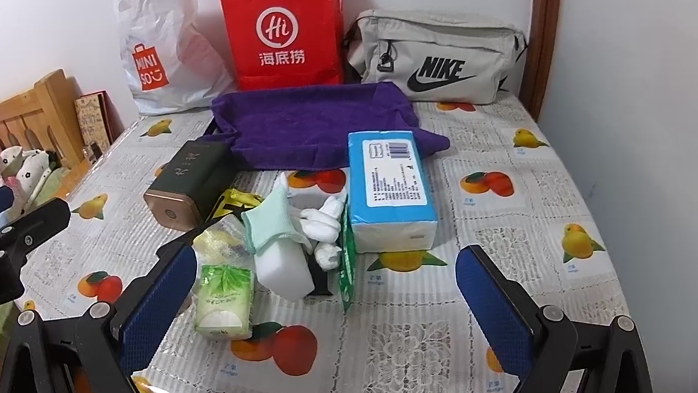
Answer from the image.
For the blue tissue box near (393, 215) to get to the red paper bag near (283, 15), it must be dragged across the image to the left.
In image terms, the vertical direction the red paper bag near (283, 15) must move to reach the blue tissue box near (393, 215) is down.
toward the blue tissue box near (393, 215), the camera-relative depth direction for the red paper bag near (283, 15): closer
